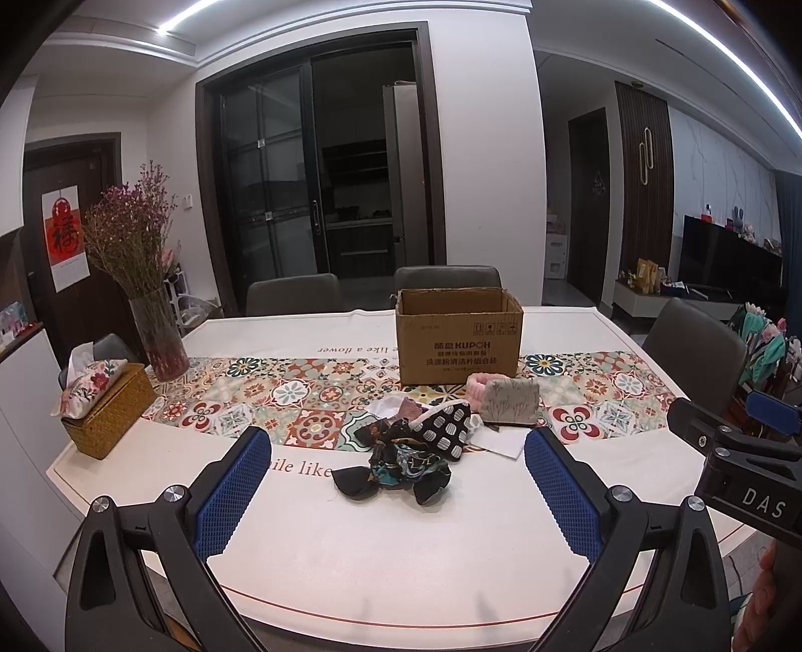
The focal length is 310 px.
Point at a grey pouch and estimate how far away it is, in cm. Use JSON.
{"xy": [511, 401], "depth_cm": 47.2}
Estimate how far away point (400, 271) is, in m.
1.03
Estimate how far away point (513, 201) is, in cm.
149.3
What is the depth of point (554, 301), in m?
2.93
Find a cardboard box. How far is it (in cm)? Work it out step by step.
Position in the image: (452, 333)
Opposite edges: (397, 337), (521, 334)
Span in the image = √((521 − 397)² + (337 − 334)²) = 124 px
True span ≈ 22.7 cm
Distance = focal length × true span ÷ span in the image = 310 × 22.7 ÷ 124 = 56.8 cm
